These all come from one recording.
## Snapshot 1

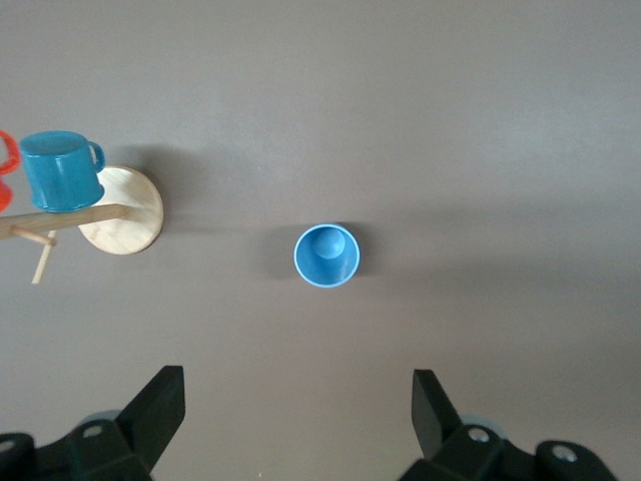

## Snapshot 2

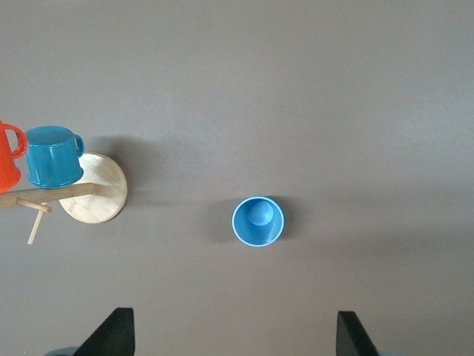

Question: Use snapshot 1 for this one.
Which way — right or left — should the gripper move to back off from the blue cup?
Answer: Right.

